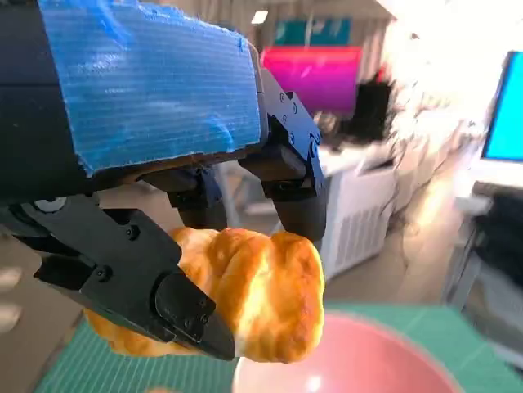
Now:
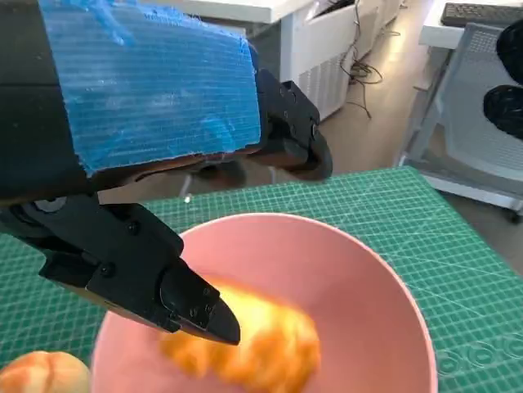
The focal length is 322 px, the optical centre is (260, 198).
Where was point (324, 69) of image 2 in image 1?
[364, 217]
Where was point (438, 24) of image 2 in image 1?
[470, 196]
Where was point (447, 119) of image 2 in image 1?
[485, 275]
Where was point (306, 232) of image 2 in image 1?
[369, 338]
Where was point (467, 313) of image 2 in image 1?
out of view
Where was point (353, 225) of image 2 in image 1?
hidden
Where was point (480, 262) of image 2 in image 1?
out of view
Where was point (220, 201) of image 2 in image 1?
hidden
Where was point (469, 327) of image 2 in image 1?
out of view
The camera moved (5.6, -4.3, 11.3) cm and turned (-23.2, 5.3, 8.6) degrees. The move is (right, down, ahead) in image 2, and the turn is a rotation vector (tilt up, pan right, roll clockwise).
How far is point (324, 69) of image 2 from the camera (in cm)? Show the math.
Match in image 1: (364, 217)
Lens distortion: small
Corrected for the turn = (364, 217) rotated by (23.2, -5.3, -8.6) degrees = (329, 69)
Disparity in x = 329 - 324 = 5 px, too small to triangulate
Depth ≈ 158.7 cm
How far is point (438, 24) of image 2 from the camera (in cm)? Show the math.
Match in image 1: (470, 196)
Lens distortion: small
Corrected for the turn = (470, 196) rotated by (23.2, -5.3, -8.6) degrees = (437, 30)
Disparity in y = 30 - 24 = 6 px, too small to triangulate
Depth ≈ 84.2 cm
